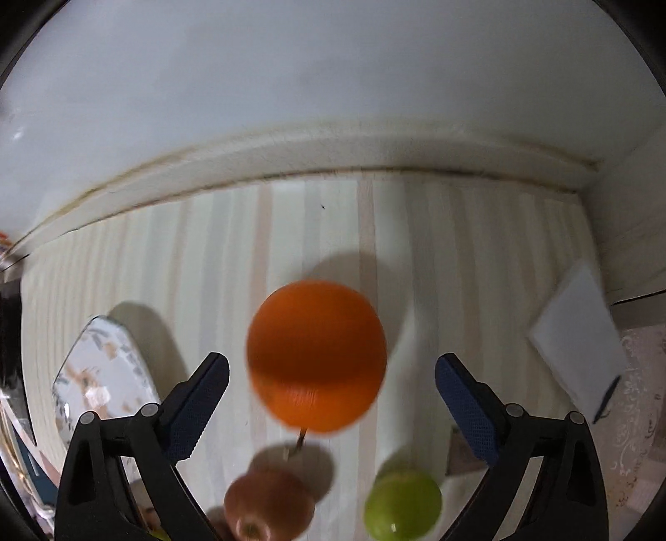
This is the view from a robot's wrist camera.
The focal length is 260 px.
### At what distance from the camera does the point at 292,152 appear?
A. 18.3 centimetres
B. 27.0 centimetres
A. 18.3 centimetres

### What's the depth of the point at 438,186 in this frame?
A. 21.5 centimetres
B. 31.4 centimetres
A. 21.5 centimetres

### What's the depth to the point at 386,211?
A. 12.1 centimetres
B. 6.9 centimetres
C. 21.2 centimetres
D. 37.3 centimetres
C. 21.2 centimetres

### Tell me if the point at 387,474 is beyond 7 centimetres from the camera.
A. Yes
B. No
A. Yes

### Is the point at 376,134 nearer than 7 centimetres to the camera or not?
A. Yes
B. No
B. No

